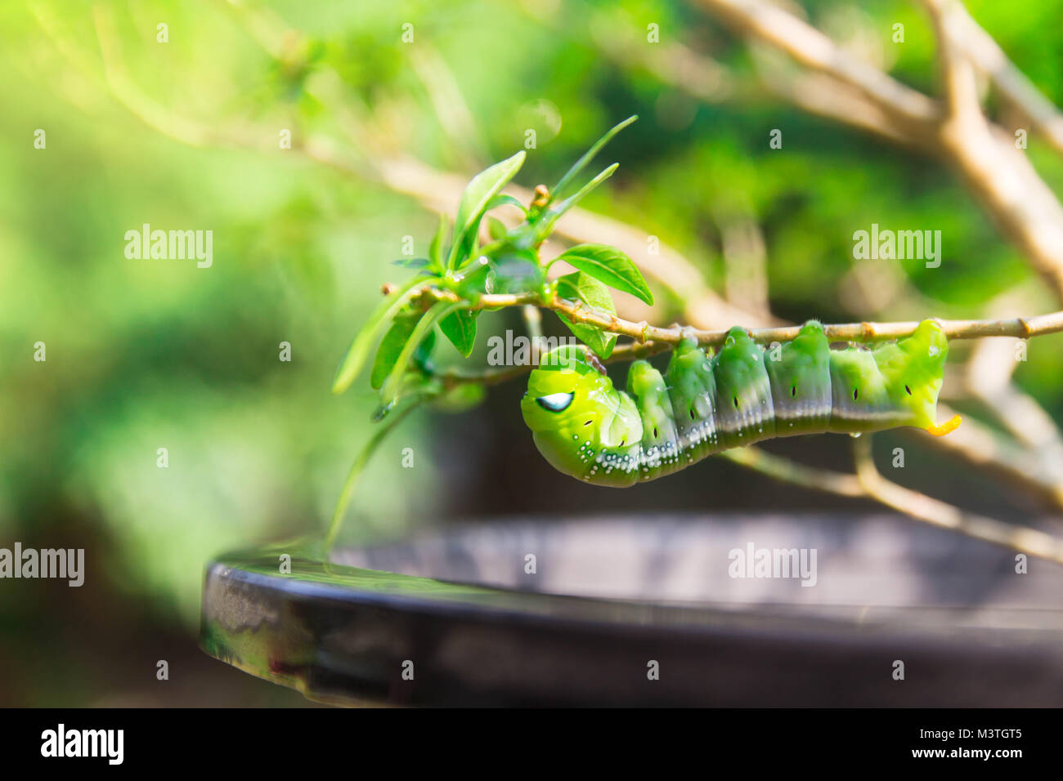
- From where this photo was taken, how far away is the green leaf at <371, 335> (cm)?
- 19.8cm
